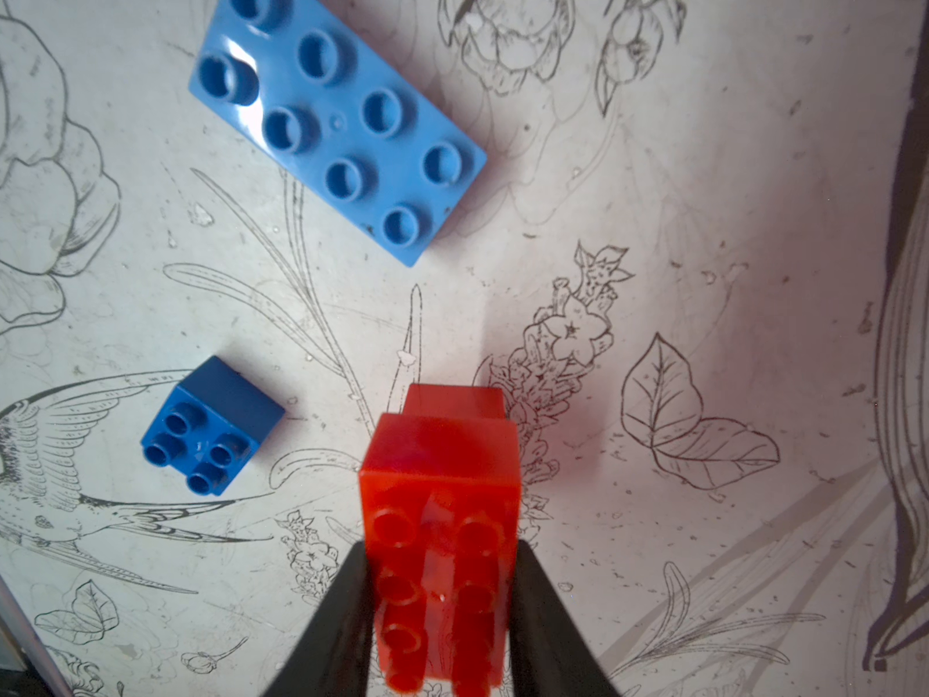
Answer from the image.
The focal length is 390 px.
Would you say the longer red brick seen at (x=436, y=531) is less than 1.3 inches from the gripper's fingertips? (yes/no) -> Yes
